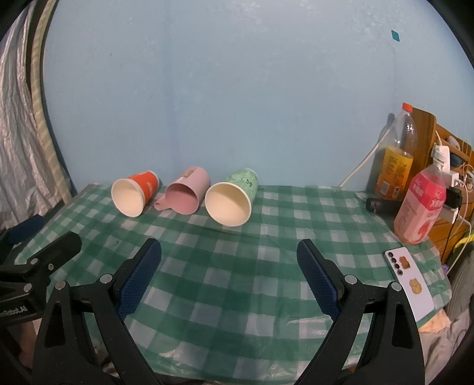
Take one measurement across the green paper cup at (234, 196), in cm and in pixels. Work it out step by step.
True size ≈ 8.1 cm
Edge pixels: (208, 189), (253, 201)
Size in pixels = √((253 - 208)² + (201 - 189)²) = 47 px
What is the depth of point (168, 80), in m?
0.341
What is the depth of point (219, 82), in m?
0.338
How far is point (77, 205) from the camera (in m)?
0.395
